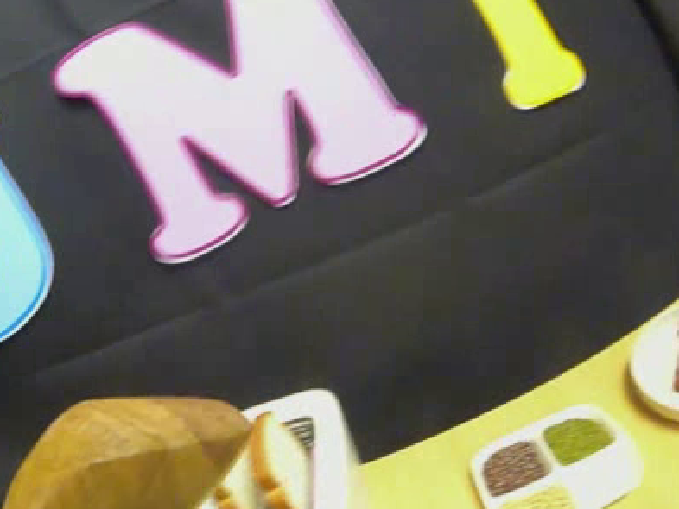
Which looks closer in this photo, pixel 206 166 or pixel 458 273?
pixel 206 166

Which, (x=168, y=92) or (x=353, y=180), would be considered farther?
(x=353, y=180)

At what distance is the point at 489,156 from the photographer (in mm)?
729

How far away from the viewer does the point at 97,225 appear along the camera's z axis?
0.594 metres

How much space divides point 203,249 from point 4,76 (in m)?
0.334

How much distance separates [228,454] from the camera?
0.261ft

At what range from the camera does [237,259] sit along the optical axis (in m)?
0.652

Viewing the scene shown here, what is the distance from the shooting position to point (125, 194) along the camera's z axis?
0.599 meters

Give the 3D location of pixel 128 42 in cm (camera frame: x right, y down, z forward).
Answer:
(-21.7, -28.5, 57.4)

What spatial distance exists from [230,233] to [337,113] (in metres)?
0.213

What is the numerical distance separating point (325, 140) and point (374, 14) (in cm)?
20.4

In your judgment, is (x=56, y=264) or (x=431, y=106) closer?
(x=56, y=264)

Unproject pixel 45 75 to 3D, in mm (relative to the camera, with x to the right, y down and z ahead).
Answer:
(-316, -247, 549)

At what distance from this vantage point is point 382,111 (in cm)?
67.6

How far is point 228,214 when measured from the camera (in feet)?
2.103

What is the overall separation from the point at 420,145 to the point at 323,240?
18.9 centimetres

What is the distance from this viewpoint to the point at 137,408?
8.0cm

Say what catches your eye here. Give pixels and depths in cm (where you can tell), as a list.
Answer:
- divided white tray (555, 466)
- spoon (106, 496): 7.0 cm
